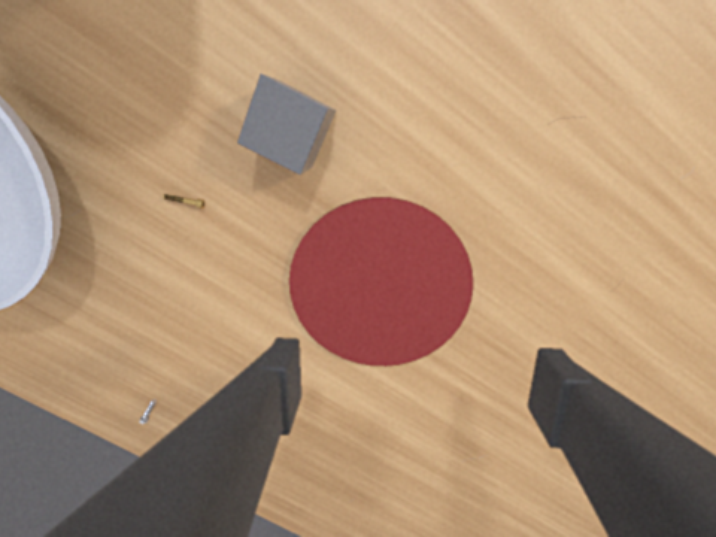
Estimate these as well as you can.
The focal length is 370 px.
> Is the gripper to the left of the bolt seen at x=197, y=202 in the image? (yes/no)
No.
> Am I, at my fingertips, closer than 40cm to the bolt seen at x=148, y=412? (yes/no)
Yes.
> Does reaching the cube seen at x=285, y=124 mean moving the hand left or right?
For the cube seen at x=285, y=124, it's left.
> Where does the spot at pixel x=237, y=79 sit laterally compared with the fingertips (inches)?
Approximately 2.9in left.
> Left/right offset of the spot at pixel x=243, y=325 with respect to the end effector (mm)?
Maybe 86mm left.
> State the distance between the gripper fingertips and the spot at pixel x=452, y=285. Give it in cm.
roughly 8.8cm
